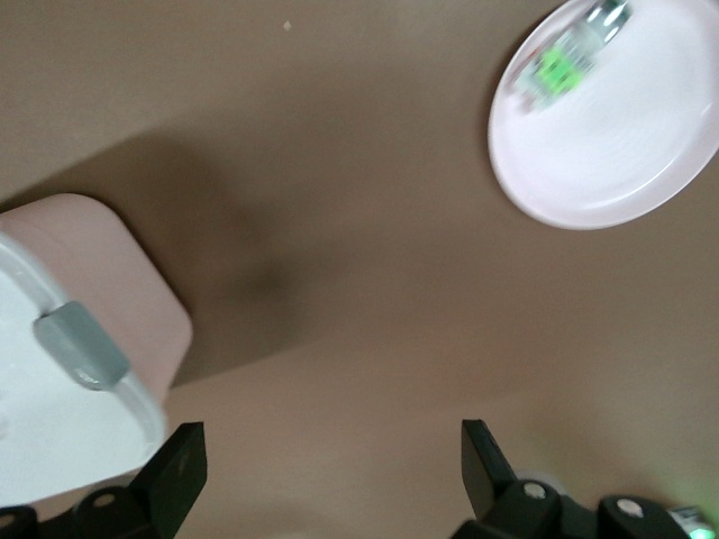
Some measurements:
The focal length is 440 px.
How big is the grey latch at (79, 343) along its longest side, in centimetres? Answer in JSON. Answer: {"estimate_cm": 6.5}
